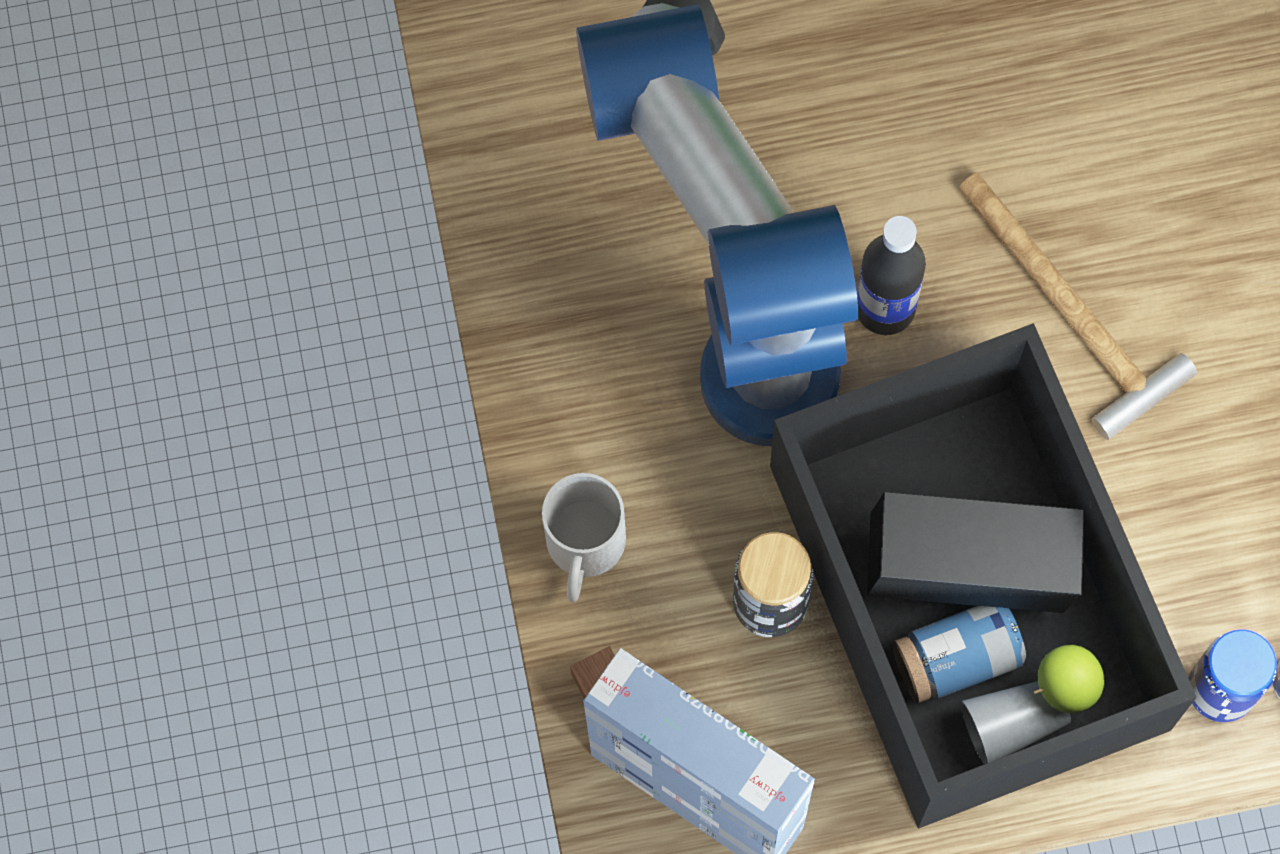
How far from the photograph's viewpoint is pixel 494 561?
421.1cm

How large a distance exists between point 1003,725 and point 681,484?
1.299 feet

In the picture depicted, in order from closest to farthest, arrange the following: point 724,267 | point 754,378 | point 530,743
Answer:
point 724,267
point 754,378
point 530,743

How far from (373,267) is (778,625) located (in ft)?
4.024

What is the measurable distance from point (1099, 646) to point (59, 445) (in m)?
1.519

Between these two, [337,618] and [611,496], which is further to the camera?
[337,618]

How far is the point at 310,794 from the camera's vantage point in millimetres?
4138

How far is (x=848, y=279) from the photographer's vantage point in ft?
9.738

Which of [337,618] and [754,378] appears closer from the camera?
[754,378]

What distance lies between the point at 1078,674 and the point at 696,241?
0.591 meters

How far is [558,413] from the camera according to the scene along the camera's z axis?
336.3 cm

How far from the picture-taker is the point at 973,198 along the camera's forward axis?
3.395 m

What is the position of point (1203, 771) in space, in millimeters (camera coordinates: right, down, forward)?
(535, 327, 3263)

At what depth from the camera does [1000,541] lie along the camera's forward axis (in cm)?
318.2

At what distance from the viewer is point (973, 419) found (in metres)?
3.354

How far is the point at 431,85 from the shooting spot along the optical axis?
3455 millimetres

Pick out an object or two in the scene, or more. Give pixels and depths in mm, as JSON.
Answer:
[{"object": "jar", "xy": [959, 652], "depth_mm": 3224}, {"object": "hammer", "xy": [1081, 319], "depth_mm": 3356}]

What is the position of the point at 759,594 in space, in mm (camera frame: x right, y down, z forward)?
(110, 154, 3162)
